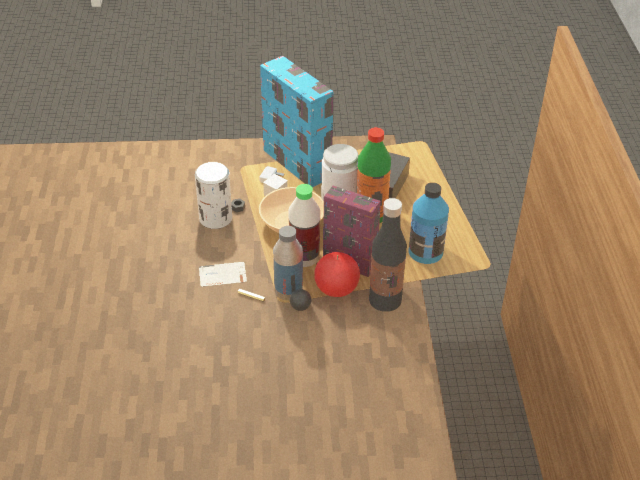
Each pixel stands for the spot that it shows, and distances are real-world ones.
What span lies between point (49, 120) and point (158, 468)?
6.496 ft

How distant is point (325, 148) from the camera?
1953 millimetres

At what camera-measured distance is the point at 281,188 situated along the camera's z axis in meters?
1.93

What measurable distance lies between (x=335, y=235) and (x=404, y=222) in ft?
0.67

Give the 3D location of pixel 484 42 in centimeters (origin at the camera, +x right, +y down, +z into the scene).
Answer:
(61.5, -73.8, 358.8)

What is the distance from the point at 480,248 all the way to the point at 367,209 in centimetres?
29.0

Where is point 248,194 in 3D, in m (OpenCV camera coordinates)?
(-0.147, -0.094, 1.978)

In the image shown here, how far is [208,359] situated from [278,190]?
0.42 metres

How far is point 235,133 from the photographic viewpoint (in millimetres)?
3158

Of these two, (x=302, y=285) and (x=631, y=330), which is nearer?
(x=631, y=330)

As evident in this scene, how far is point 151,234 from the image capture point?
1.89 m

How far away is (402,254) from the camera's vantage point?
5.429ft

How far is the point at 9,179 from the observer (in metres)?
2.01

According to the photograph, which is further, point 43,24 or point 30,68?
point 43,24

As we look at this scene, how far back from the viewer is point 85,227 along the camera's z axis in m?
1.90

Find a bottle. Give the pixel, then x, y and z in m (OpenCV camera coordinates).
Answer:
(287, 263), at (-0.057, 0.041, 1.694)

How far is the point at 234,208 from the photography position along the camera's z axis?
193.2cm

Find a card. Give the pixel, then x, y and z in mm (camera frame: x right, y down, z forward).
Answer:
(222,274), at (-183, 65, 1805)
